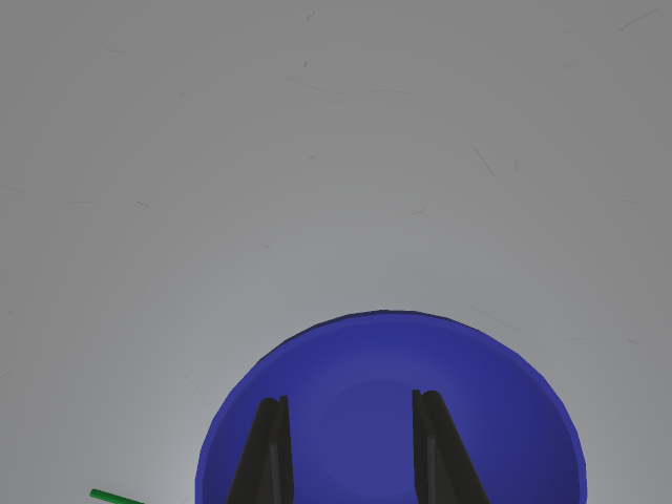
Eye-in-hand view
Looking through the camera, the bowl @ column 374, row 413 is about 24.5 cm away.
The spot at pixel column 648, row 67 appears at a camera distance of 22.3 cm.
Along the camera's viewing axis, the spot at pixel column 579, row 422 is 25.0 cm out.
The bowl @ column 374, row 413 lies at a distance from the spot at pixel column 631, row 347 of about 12.9 cm.
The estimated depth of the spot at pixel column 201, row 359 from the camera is 24.5 cm.
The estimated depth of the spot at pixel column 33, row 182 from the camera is 23.1 cm.
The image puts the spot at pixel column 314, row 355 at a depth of 22.8 cm.
